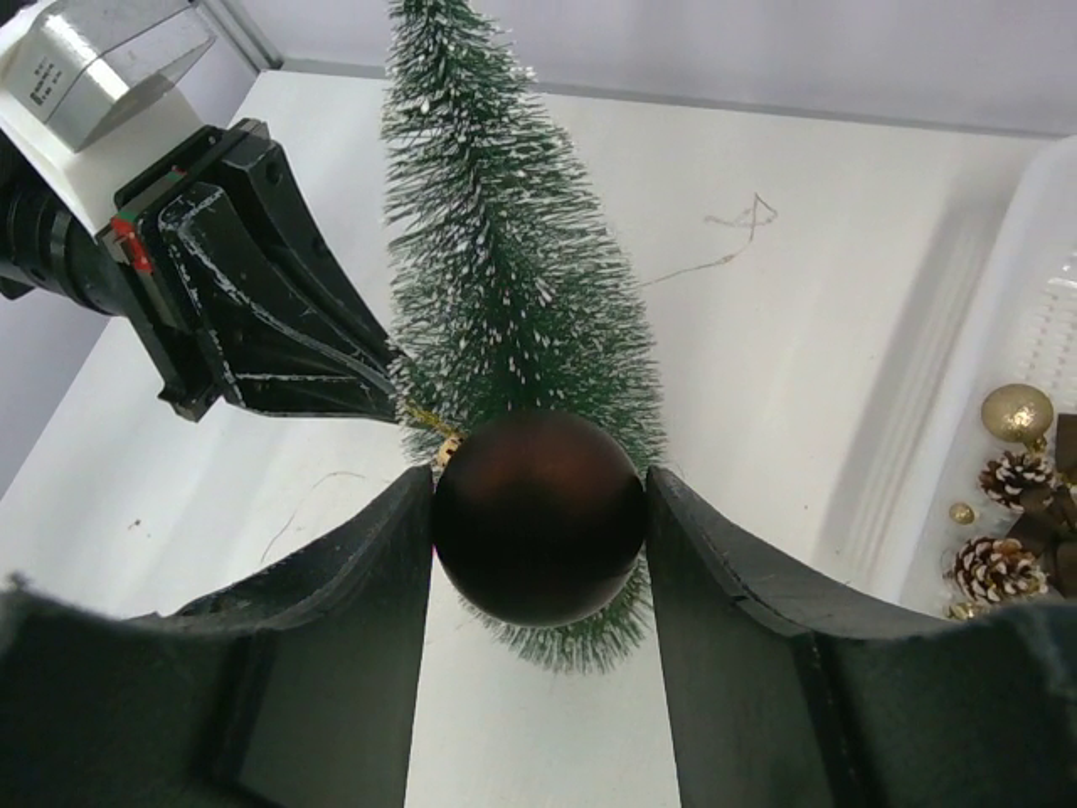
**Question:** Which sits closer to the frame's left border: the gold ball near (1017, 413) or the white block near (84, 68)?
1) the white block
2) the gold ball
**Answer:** 1)

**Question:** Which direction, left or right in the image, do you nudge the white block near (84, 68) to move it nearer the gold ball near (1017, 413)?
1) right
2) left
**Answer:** 1)

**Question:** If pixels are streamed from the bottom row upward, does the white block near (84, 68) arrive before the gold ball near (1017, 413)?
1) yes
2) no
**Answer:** 2)

